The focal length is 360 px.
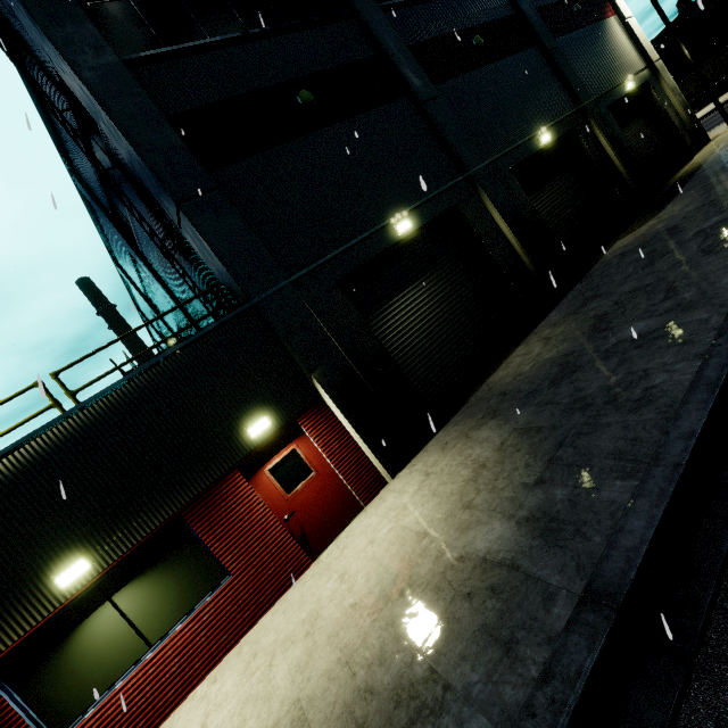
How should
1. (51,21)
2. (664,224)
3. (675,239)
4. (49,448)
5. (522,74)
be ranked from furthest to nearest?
(522,74)
(664,224)
(675,239)
(51,21)
(49,448)

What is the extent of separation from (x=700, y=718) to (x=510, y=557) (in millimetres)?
1836

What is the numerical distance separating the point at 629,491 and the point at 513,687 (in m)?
2.22

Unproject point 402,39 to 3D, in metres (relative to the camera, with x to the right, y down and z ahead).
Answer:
(1.21, -10.30, 11.55)

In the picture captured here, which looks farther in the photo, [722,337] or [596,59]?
[596,59]

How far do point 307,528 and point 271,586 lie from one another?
3.88 ft

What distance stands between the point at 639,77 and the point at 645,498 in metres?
23.2

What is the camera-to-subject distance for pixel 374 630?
4.51 metres

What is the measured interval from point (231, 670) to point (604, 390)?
7.39 meters

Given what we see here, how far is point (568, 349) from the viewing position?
26.2 feet

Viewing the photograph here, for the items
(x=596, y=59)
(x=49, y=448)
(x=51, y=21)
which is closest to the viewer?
(x=49, y=448)

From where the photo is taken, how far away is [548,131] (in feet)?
44.8

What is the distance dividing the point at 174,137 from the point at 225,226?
220cm

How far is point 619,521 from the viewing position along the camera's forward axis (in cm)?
360

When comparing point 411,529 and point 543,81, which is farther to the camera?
point 543,81

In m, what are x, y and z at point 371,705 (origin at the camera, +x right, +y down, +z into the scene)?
(0.07, 3.43, 3.66)

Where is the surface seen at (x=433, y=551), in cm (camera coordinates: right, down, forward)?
(98, 261, 508)

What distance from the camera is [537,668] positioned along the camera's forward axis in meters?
2.97

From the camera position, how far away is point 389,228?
9.79 meters

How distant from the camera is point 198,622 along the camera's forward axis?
635cm

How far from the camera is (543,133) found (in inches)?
531

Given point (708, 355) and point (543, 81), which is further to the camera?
point (543, 81)

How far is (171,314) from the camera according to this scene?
18609mm
